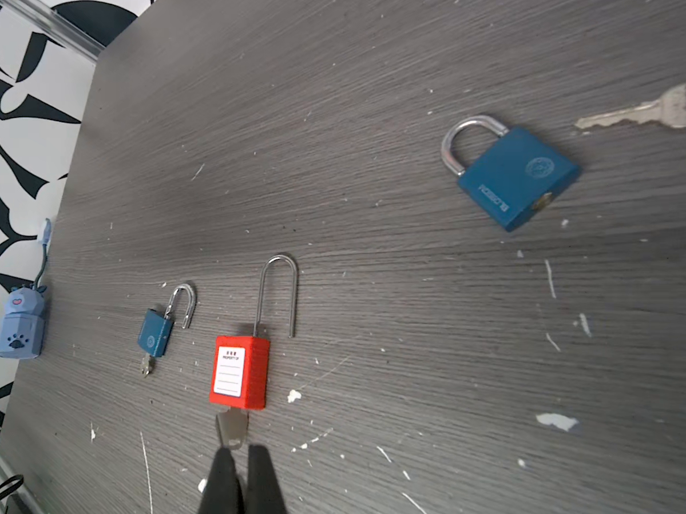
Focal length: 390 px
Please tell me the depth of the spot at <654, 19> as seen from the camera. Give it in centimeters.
21.4
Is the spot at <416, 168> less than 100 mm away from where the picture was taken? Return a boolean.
False
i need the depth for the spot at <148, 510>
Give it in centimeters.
29.9
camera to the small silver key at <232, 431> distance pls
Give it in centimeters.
25.8
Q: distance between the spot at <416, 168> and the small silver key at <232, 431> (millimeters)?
202
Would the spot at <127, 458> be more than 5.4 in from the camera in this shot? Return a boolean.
True
